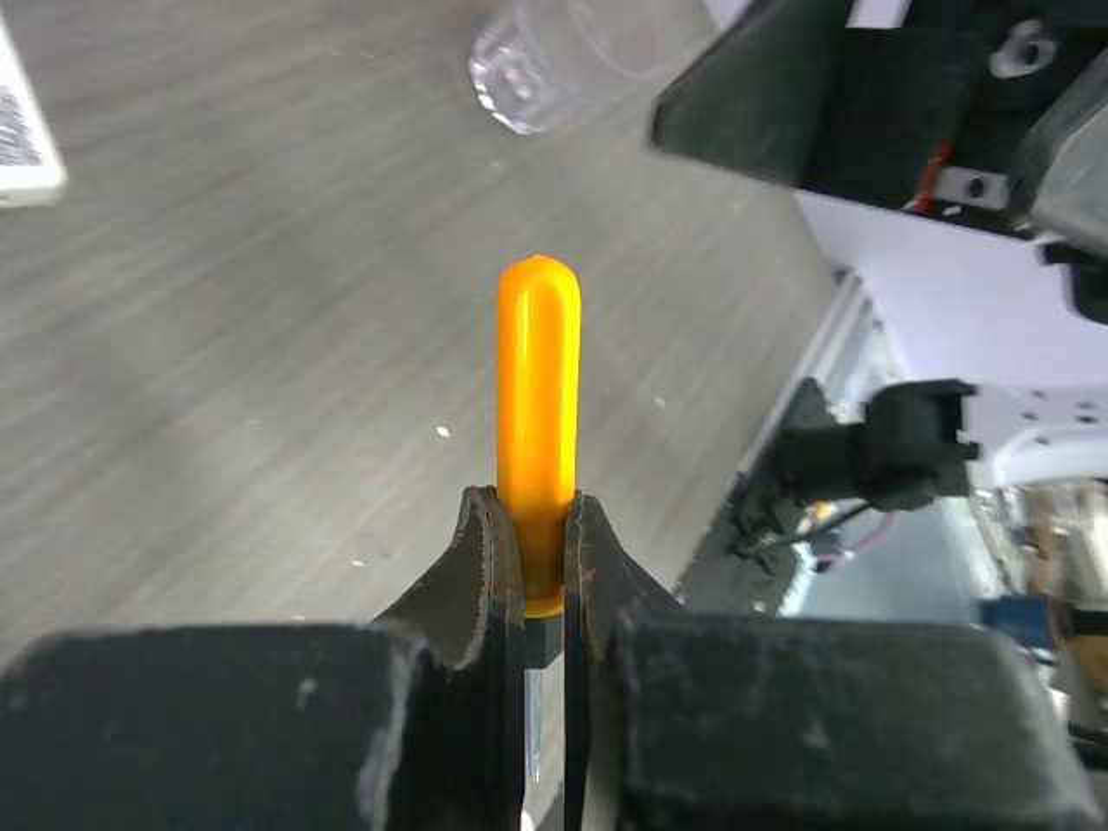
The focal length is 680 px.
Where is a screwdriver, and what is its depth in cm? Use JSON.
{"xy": [541, 293], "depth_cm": 12.4}
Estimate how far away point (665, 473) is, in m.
0.48
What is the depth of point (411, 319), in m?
0.35
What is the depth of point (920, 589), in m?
0.74
